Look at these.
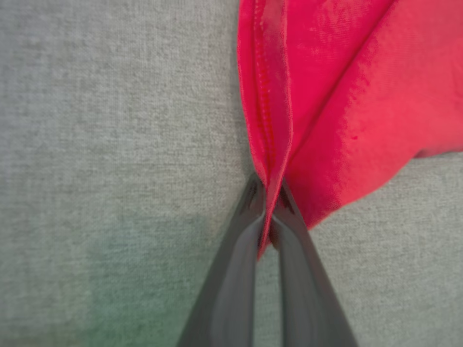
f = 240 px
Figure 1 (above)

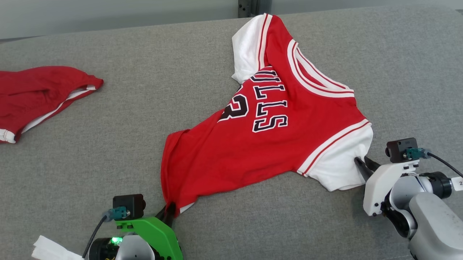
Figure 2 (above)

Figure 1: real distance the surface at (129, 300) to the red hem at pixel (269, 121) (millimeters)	84
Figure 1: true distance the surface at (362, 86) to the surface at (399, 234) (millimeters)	73
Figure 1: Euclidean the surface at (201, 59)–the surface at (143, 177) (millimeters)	52
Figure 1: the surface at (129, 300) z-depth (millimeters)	87
